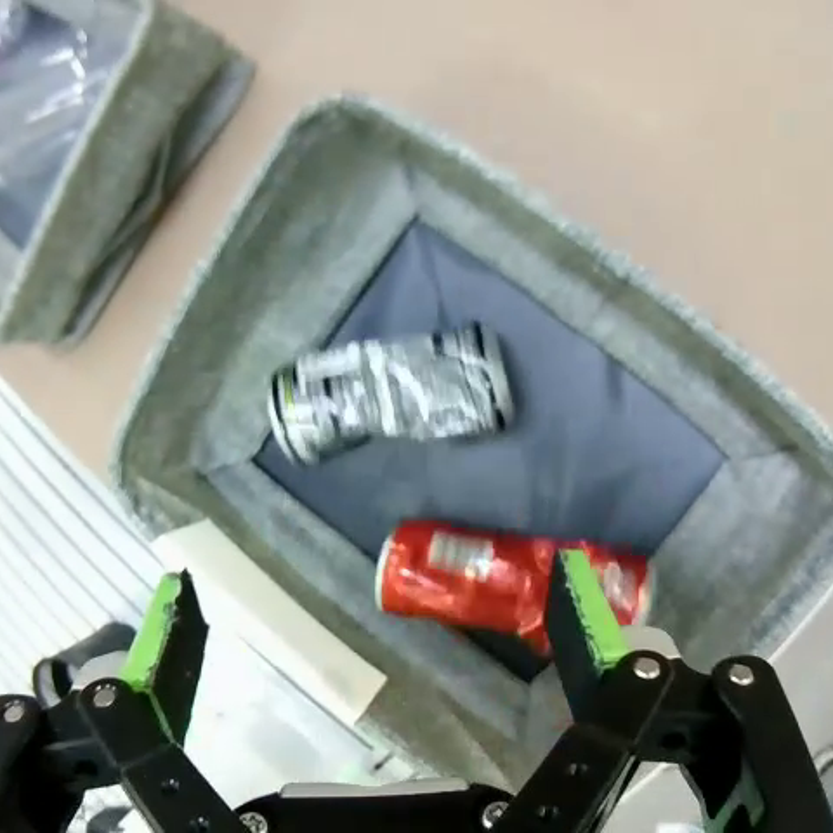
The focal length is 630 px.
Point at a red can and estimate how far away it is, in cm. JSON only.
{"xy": [448, 573], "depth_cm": 28.2}
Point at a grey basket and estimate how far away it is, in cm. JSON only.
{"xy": [177, 82], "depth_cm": 29.3}
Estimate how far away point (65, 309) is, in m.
0.356
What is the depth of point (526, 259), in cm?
28.7
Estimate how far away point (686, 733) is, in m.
0.087
